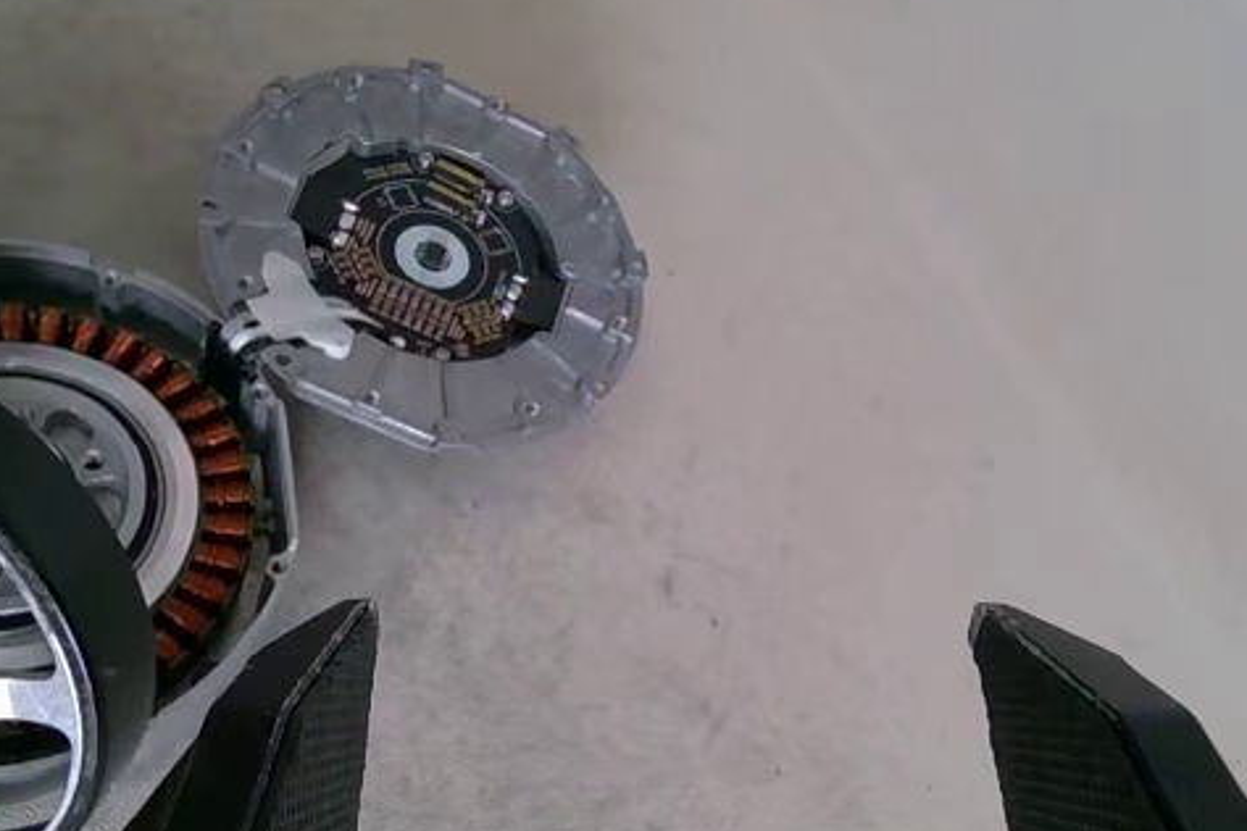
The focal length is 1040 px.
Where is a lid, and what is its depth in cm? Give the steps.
Position in the image: (424, 256)
Endpoints: (217, 152), (625, 365)
Apparent size = √((625 − 217)² + (365 − 152)²) = 460 px
Actual size ≈ 8.9 cm
Depth = focal length × actual size / apparent size = 1040 × 8.9 / 460 = 20.1 cm
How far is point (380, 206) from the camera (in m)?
0.213
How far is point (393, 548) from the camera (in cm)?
21.0
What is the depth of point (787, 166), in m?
0.314
